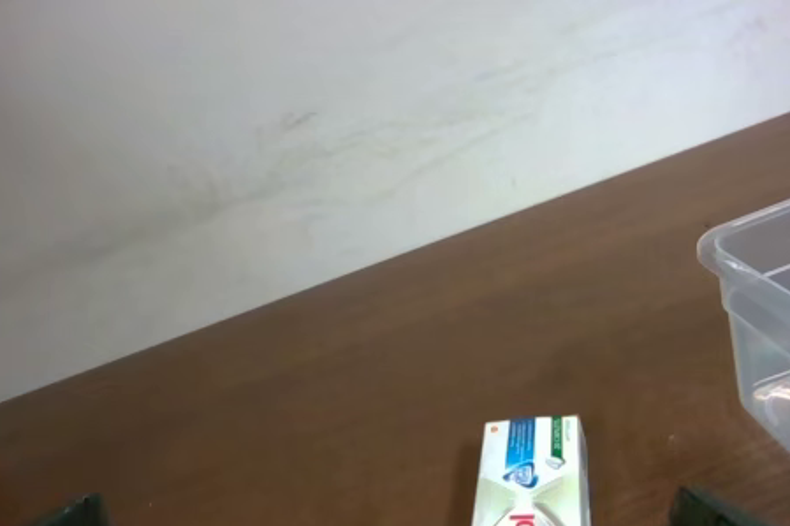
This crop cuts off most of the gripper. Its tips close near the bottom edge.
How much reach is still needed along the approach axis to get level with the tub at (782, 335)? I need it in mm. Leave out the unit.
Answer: 130
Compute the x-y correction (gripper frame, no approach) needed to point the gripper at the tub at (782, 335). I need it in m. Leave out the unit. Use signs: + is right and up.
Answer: 0.156, -0.034
